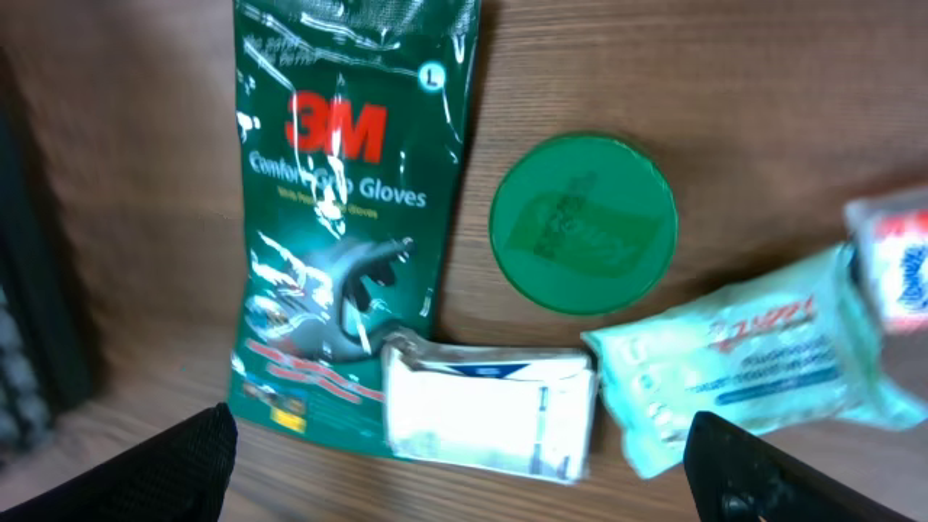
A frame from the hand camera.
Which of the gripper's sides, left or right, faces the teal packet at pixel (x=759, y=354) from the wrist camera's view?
right
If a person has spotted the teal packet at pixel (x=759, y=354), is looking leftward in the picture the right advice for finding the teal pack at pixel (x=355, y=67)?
yes
